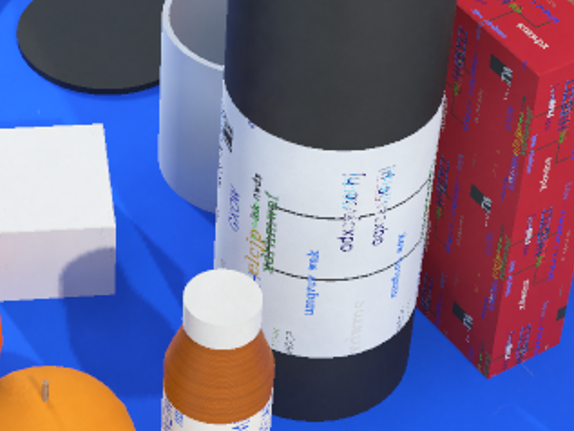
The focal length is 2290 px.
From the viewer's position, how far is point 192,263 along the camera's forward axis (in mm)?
1047

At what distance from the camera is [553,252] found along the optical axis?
0.971 meters

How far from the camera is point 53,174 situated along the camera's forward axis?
1.022m

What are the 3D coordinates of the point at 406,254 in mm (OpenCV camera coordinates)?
(49, 16, 935)

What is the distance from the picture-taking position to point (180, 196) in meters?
1.079

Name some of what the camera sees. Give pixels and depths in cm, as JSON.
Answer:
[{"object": "block", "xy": [51, 212], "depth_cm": 100.4}, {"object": "bottle", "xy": [216, 410], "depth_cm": 87.7}, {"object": "box", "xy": [511, 160], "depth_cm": 92.3}]

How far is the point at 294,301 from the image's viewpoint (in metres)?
0.932

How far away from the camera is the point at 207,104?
1029 mm

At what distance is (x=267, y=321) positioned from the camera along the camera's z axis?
946 mm

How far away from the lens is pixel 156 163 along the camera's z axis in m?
1.095

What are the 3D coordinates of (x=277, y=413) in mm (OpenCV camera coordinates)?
(-4, 85, 980)
